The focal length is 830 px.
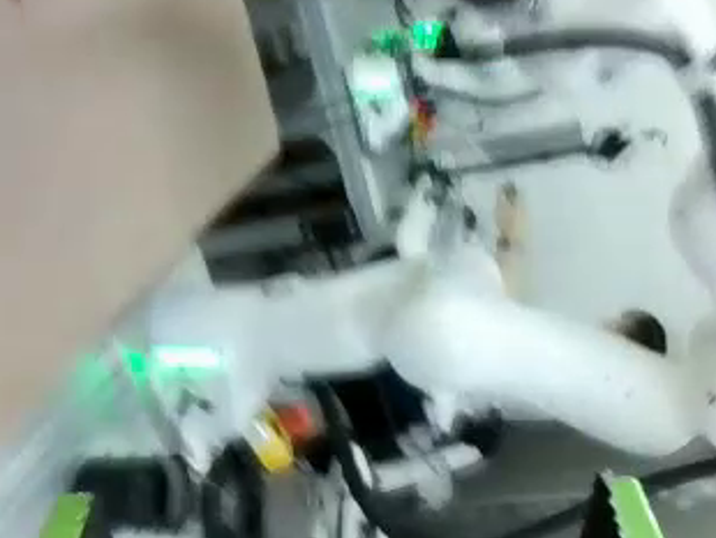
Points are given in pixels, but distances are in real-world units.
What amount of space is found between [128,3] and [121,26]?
3.4cm

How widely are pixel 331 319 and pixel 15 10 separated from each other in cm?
50.9

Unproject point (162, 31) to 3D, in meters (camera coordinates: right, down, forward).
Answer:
(-0.194, -0.239, 0.797)

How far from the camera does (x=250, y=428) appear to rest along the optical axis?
1.16 meters

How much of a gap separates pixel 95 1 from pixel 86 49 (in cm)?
5.6

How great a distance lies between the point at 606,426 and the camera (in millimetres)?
843

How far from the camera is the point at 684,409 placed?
2.650ft

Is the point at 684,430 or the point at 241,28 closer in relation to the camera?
the point at 684,430

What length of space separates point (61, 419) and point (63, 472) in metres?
0.06

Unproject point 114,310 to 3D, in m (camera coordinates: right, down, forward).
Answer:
(-0.196, 0.033, 0.649)

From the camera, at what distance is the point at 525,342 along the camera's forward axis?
84.8 cm

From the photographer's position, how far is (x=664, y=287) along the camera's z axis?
157.84 inches

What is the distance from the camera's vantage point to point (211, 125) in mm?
878

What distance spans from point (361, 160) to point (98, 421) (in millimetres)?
1398

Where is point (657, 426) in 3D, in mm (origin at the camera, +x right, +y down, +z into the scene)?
(312, 161, 820)

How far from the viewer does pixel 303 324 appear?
95.4cm

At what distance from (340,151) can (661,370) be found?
1.44 meters

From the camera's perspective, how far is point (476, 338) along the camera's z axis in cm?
84.5

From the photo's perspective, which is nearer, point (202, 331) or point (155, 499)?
point (155, 499)

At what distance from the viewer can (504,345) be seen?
2.778 feet
